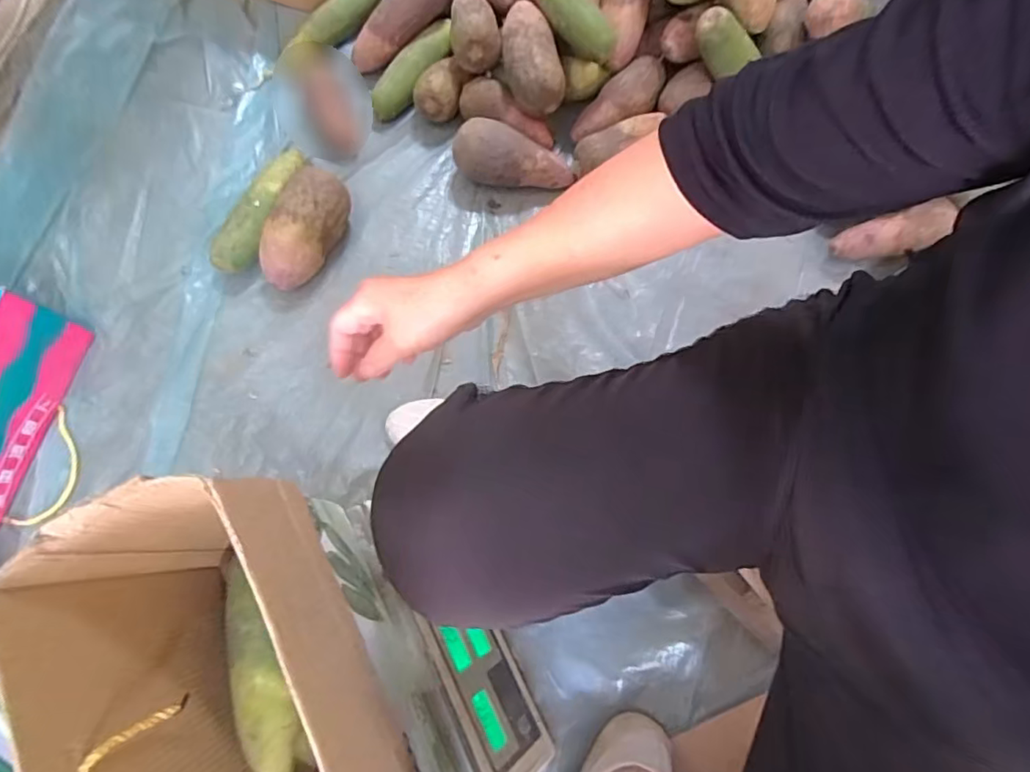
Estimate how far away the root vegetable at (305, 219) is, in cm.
72.9
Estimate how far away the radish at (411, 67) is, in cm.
81.5
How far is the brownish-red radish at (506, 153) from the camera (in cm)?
76.9
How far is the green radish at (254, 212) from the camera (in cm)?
75.1
